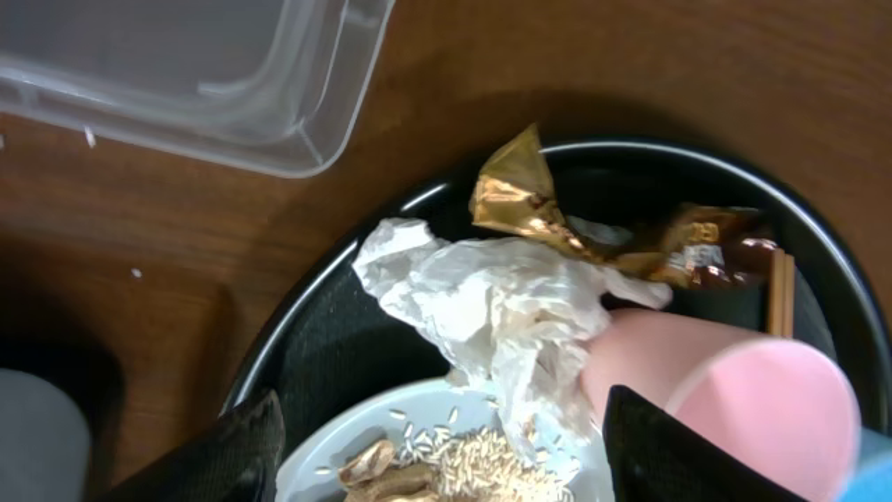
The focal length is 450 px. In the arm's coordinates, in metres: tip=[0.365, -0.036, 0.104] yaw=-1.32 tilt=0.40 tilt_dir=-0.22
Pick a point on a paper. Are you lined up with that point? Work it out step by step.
Paper: pixel (499, 299)
Spot straight below the gripper: (403, 315)
Offset right in the image: about 0.034 m
Offset up in the image: about 0.009 m
Image right, in the arm's axes = (cos(yaw), sin(yaw)) = (cos(-1.32), sin(-1.32)) = (0.248, -0.969)
Image up, in the arm's axes = (-sin(yaw), cos(yaw)) = (0.969, 0.248)
Move = offset right * image right + offset up * image up = 0.034 * (0.248, -0.969) + 0.009 * (0.969, 0.248) = (0.017, -0.031) m
New position = tip + move = (0.365, -0.036) + (0.017, -0.031) = (0.382, -0.067) m
Distance to move = sqrt(0.017^2 + (-0.031)^2) = 0.035 m
Lined up (within 0.02 m)? 0.035 >= 0.02, so no
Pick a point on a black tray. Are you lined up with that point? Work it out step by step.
Black tray: pixel (332, 353)
Spot straight below the gripper: (403, 315)
Offset right in the image: about -0.030 m
Offset up in the image: about -0.023 m
Image right, in the arm's axes = (cos(yaw), sin(yaw)) = (cos(-1.32), sin(-1.32)) = (0.248, -0.969)
Image up, in the arm's axes = (-sin(yaw), cos(yaw)) = (0.969, 0.248)
Move = offset right * image right + offset up * image up = -0.030 * (0.248, -0.969) + (-0.023) * (0.969, 0.248) = (-0.030, 0.023) m
New position = tip + move = (0.365, -0.036) + (-0.030, 0.023) = (0.335, -0.013) m
Distance to move = sqrt((-0.030)^2 + 0.023^2) = 0.038 m
Lined up (within 0.02 m)? 0.038 >= 0.02, so no
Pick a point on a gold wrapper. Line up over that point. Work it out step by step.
Gold wrapper: pixel (698, 251)
Spot straight below the gripper: (403, 315)
Offset right in the image: about 0.135 m
Offset up in the image: about 0.024 m
Image right, in the arm's axes = (cos(yaw), sin(yaw)) = (cos(-1.32), sin(-1.32)) = (0.248, -0.969)
Image up, in the arm's axes = (-sin(yaw), cos(yaw)) = (0.969, 0.248)
Move = offset right * image right + offset up * image up = 0.135 * (0.248, -0.969) + 0.024 * (0.969, 0.248) = (0.057, -0.125) m
New position = tip + move = (0.365, -0.036) + (0.057, -0.125) = (0.422, -0.161) m
Distance to move = sqrt(0.057^2 + (-0.125)^2) = 0.137 m
Lined up before the move (within 0.02 m)? 0.137 >= 0.02, so no
